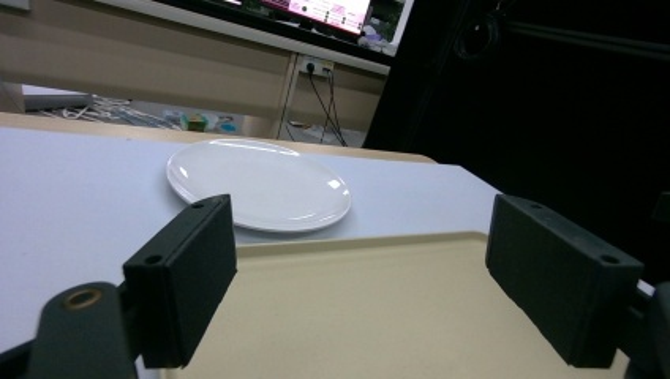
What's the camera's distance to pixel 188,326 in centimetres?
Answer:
6.8
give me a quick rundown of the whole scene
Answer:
Two dark gripper jaws are open over a beige tray on a pale tabletop, with a shiny white oval-looking plate just behind the tray. Both the plate and the visible part of the tray are empty. In the background there's part of a lit screen, a wall socket with black cables, some clutter below and a large black area on the right.
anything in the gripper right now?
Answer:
No, the jaws are open with nothing between them.
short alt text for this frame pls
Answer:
Empty white plate and beige tray on a table
